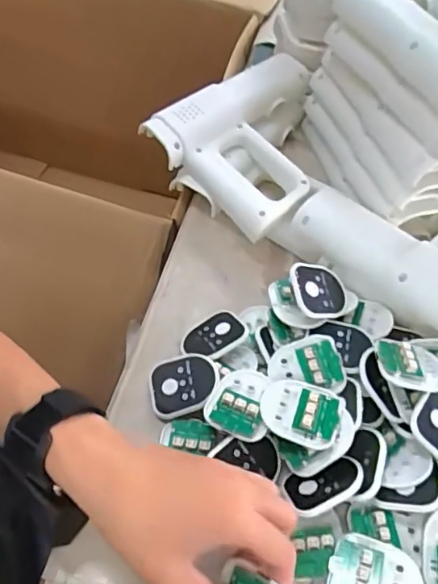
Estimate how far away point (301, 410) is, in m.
0.392
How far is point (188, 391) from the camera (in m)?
0.433
